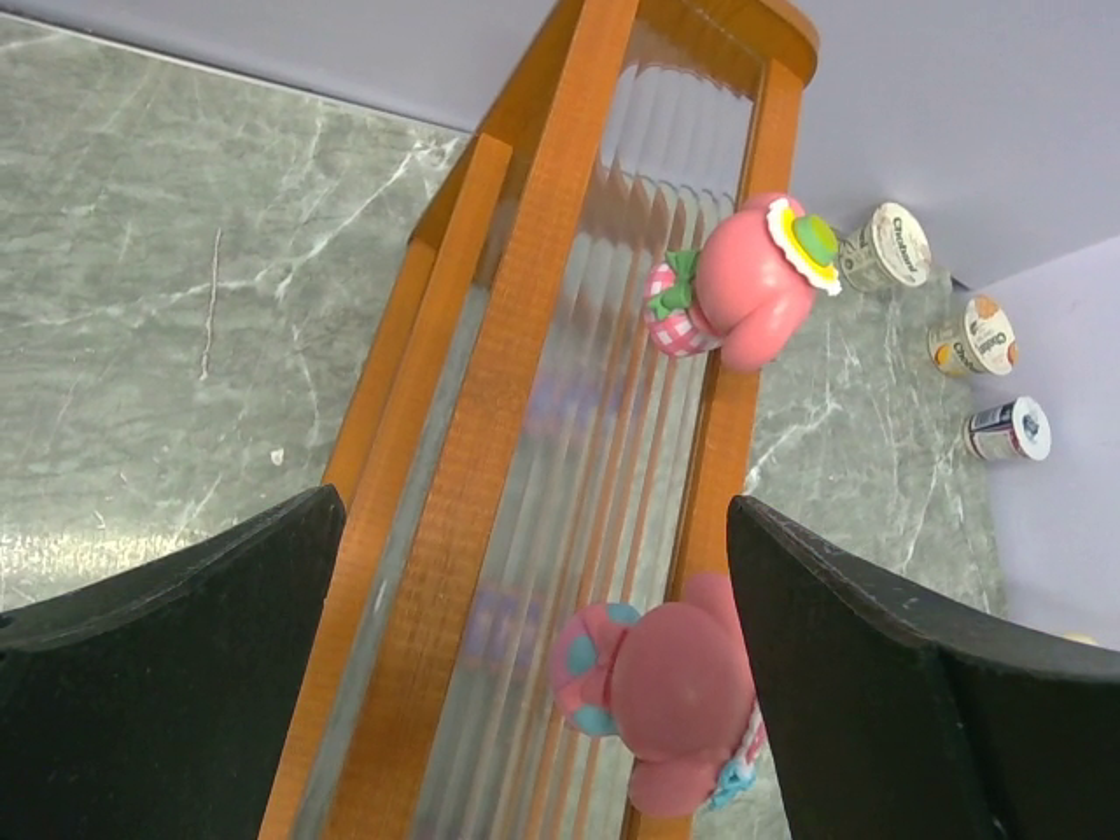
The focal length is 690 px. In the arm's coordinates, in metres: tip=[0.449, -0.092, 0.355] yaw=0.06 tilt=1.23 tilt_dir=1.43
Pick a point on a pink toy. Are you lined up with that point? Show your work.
Pink toy: pixel (737, 296)
Where the gripper would land if lowered vertically: (457, 530)
Gap right in the image ≈ 0.068 m
Gap up in the image ≈ 0.069 m
Image right, in the arm's axes = (cos(yaw), sin(yaw)) = (cos(0.06), sin(0.06)) = (0.998, 0.060)
Image up, in the arm's axes = (-sin(yaw), cos(yaw)) = (-0.060, 0.998)
Move = gap right × image right + gap up × image up = 0.068 × (0.998, 0.060) + 0.069 × (-0.060, 0.998) = (0.064, 0.073) m
Target = tip + move = (0.449, -0.092) + (0.064, 0.073) = (0.513, -0.019) m
Distance to move = √(0.064² + 0.073²) = 0.097 m
Lined up (within 0.02 m)? 0.097 ≥ 0.02, so no
